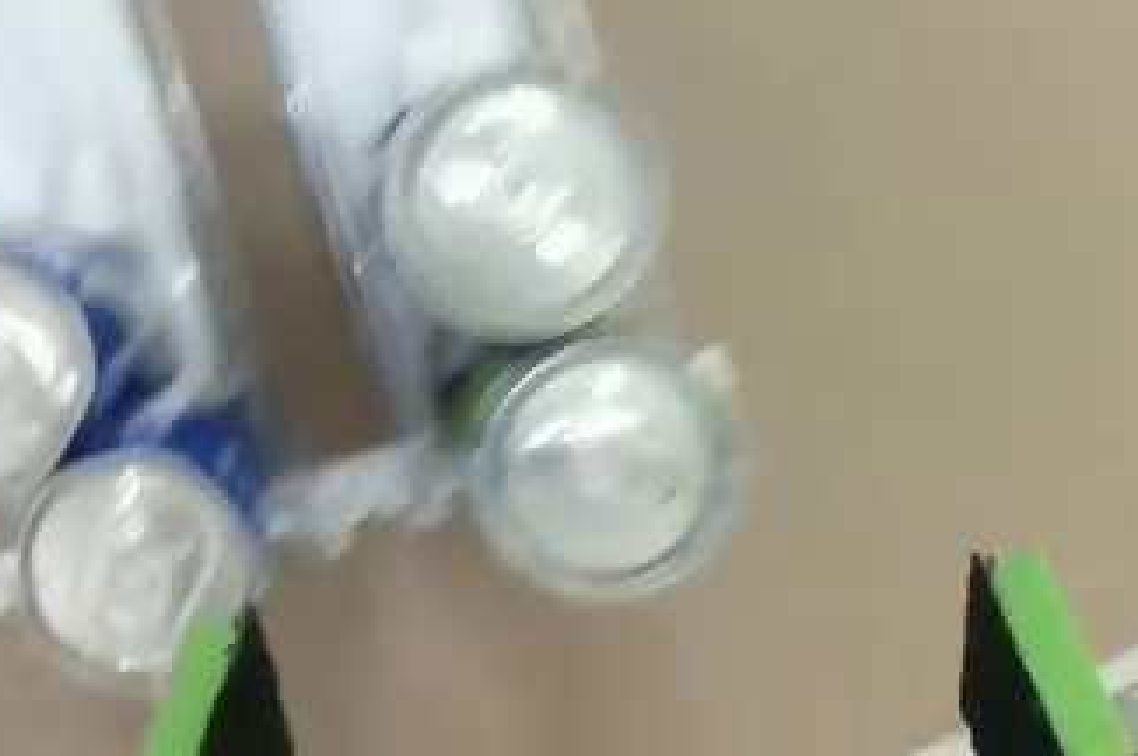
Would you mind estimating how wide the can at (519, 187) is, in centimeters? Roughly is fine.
6 centimeters
